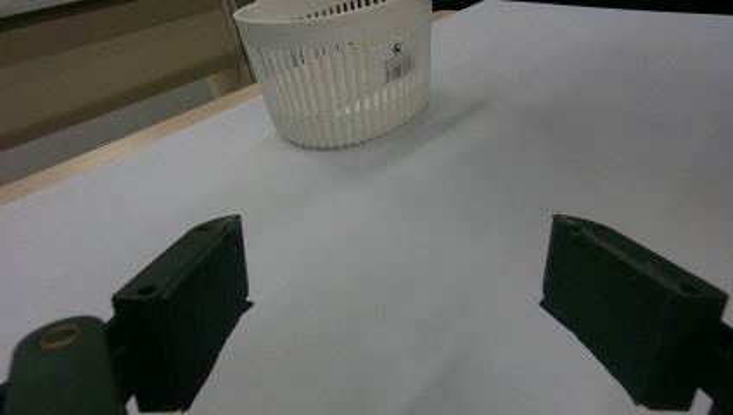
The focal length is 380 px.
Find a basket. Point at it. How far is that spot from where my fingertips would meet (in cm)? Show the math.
Where the fingertips would meet: at (398, 232), depth: about 11.4 cm
Basket: at (341, 73), depth: about 27.8 cm
Ahead = object depth - fingertip depth = 27.8 - 11.4 = 16.4 cm
Right of the fingertips: about -2.9 cm
Down from the fingertips: about -10.7 cm
Straight-line distance = sqrt(ahead^2 + right^2 + down^2) = sqrt(16.4^2 + (-2.9)^2 + (-10.7)^2) = 19.8 cm
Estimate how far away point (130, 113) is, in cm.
148.0
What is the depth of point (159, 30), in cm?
139.9
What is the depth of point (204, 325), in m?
0.077
